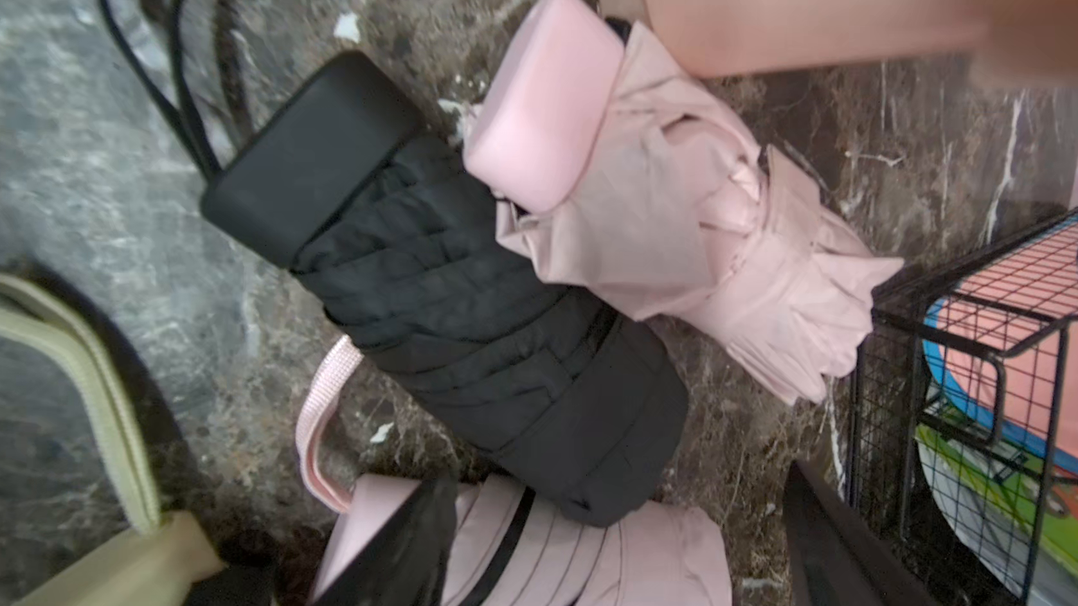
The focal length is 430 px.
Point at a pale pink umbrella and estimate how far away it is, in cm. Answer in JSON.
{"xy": [686, 236], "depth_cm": 10.8}
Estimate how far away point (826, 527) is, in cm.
7.6
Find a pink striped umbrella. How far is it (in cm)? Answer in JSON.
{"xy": [585, 574], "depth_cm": 15.3}
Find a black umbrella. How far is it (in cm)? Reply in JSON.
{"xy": [467, 295], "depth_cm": 11.6}
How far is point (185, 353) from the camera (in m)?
0.121
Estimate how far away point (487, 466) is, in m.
0.172
